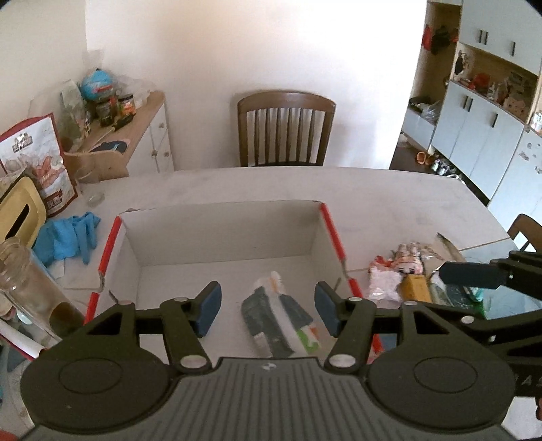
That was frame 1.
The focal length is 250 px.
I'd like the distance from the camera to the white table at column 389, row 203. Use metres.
0.515
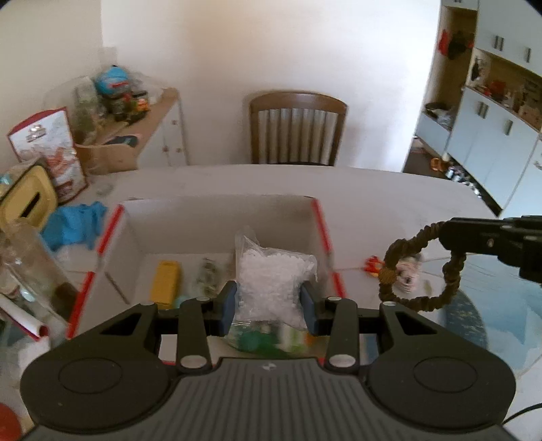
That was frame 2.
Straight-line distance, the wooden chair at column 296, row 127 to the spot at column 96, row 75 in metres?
0.963
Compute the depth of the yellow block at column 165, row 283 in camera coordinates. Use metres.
0.315
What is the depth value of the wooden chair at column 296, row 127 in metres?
1.129
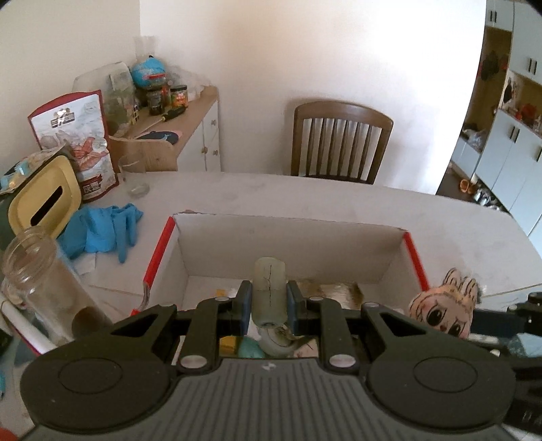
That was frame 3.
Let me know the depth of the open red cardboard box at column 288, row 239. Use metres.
0.290
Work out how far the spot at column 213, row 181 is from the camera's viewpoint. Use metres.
0.510
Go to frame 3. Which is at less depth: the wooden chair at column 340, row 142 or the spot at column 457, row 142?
wooden chair at column 340, row 142
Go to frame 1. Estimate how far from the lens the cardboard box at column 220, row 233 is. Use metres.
0.344
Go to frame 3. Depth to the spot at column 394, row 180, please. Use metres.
1.280
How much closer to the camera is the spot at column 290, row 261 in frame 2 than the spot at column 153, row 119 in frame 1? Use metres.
0.648
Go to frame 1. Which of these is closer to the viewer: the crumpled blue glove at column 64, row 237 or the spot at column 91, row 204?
crumpled blue glove at column 64, row 237
